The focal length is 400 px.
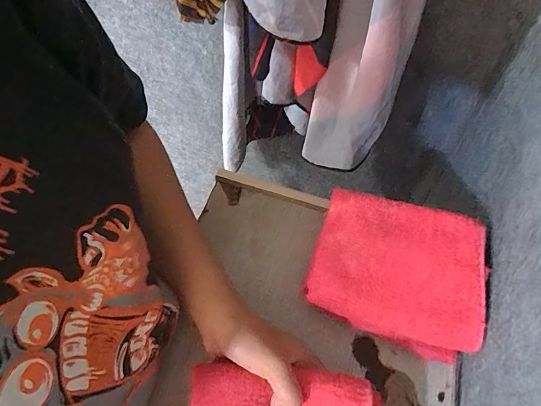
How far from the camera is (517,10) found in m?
0.47

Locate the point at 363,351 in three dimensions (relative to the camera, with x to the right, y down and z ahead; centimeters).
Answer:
(9.0, 14.5, 42.2)

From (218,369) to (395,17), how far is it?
35.1 centimetres

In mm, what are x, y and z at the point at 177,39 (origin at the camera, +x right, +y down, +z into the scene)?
(-154, -271, 625)

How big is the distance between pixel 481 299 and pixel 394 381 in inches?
4.41

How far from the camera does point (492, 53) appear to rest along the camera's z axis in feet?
1.68

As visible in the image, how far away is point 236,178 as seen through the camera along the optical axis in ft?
1.65

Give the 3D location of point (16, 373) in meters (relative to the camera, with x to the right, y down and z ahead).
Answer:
(-0.130, 0.087, 0.198)

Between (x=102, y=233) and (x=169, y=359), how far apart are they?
0.700ft

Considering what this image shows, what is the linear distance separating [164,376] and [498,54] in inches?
20.93

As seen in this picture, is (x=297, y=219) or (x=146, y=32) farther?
(x=146, y=32)

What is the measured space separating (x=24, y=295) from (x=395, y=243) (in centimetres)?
32.1

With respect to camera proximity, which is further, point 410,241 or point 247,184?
point 247,184

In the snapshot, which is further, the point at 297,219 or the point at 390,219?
the point at 297,219

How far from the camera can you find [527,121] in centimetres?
39.5

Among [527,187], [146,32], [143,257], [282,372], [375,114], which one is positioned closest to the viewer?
[143,257]

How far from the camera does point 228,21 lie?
49.0cm

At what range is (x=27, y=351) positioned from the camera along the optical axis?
0.20 metres

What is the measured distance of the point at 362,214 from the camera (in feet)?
1.36

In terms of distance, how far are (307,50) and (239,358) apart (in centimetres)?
33.7

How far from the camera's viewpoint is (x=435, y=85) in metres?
0.58

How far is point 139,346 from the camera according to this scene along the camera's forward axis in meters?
0.30

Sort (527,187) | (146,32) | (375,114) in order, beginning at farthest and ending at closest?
1. (146,32)
2. (375,114)
3. (527,187)
